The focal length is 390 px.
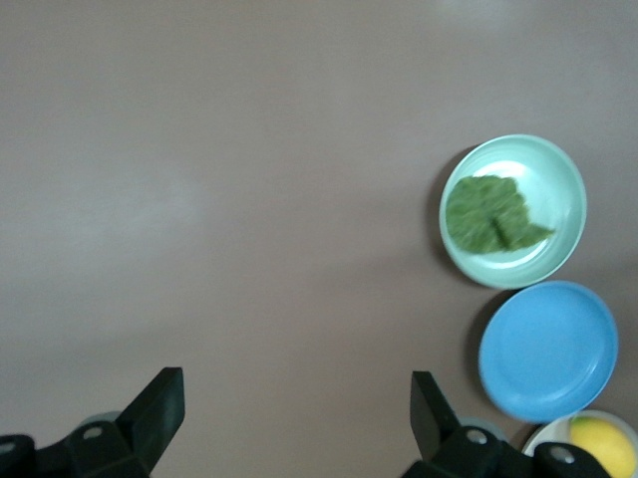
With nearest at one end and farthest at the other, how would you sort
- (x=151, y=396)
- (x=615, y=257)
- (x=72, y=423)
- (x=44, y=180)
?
(x=151, y=396), (x=44, y=180), (x=72, y=423), (x=615, y=257)

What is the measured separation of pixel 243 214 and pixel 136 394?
0.282 metres

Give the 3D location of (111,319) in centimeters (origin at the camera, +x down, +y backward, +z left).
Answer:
(9.9, -50.0, 27.5)

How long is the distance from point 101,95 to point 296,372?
0.434 meters

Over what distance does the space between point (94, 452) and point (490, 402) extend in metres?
0.580

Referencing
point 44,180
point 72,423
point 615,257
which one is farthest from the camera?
point 615,257

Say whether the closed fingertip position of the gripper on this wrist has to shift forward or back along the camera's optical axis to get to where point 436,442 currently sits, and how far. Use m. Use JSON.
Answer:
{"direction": "back", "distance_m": 0.050}

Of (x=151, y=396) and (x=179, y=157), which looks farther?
(x=179, y=157)

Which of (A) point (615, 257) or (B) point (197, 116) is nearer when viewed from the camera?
(B) point (197, 116)

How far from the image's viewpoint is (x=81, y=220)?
0.483 meters

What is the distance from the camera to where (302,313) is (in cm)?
52.0

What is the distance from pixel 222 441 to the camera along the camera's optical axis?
52.9 cm

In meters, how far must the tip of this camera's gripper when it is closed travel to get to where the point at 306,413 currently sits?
0.410

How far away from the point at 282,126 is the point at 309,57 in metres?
0.093

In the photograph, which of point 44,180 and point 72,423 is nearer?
point 44,180

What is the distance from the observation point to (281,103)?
0.488m

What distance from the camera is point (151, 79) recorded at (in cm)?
47.2

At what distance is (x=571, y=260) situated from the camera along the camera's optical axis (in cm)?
54.3

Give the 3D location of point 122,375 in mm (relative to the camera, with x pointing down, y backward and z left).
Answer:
(176, -509, 265)

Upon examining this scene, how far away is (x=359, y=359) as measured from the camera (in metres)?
0.534

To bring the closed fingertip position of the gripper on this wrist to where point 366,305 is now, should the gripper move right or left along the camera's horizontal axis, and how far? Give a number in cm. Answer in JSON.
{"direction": "right", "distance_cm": 7.1}

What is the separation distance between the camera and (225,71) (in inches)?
18.83

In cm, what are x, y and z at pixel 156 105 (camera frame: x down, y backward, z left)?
(-17.2, -47.6, 20.6)

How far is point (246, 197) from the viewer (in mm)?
497

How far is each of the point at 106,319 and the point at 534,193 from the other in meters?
0.585

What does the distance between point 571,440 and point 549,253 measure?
0.865ft

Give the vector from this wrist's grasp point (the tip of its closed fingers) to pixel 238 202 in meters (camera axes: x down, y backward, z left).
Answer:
(-0.115, -0.333, 0.097)
